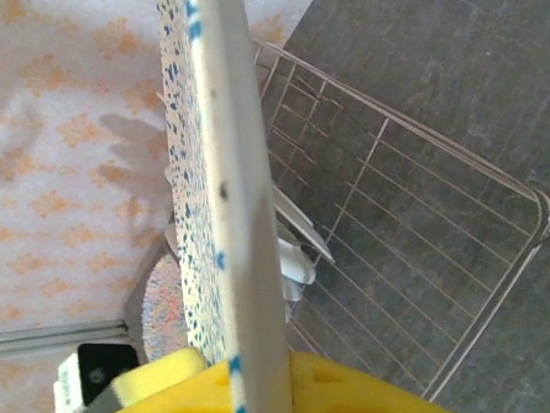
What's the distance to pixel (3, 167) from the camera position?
Close to 0.628 metres.
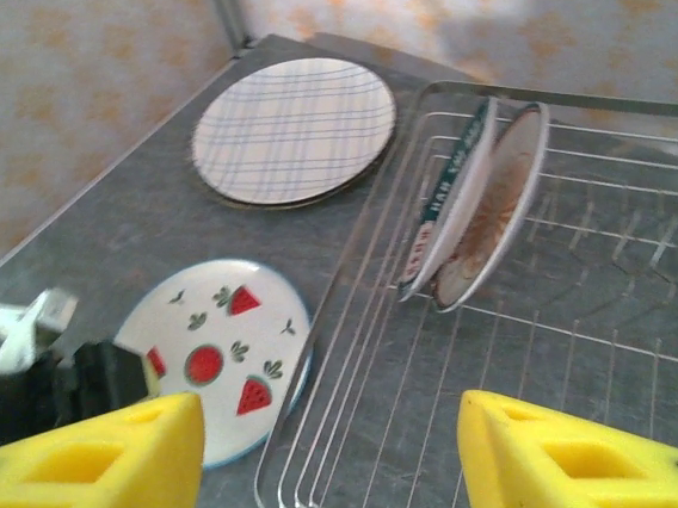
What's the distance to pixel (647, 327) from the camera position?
Close to 0.404 metres.
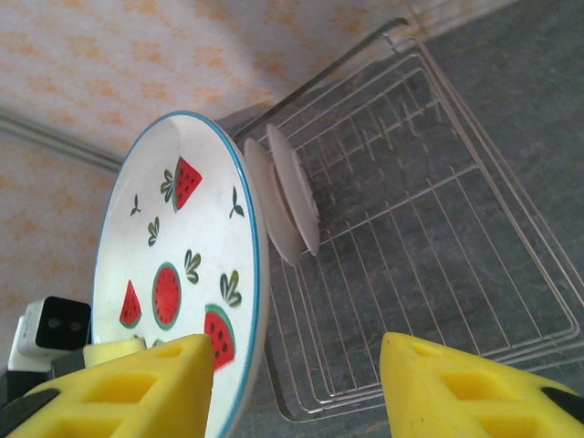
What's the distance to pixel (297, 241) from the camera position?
Close to 0.457 metres.
